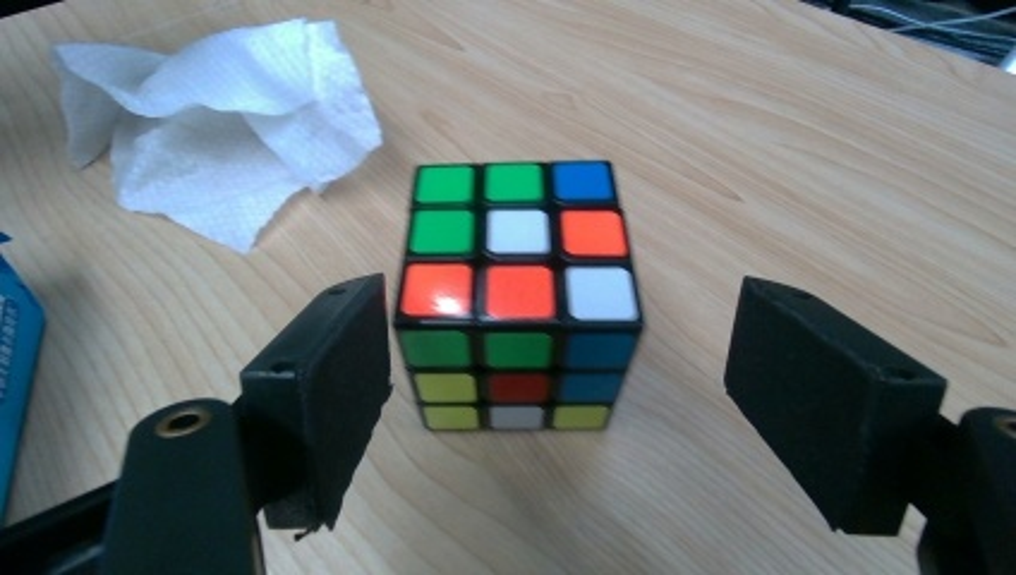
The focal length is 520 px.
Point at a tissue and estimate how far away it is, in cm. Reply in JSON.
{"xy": [166, 106], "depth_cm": 19.5}
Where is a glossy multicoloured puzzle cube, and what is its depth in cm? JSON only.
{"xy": [521, 310], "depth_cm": 11.4}
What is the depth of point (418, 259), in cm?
10.2
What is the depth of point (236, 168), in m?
0.23
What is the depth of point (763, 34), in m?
0.30
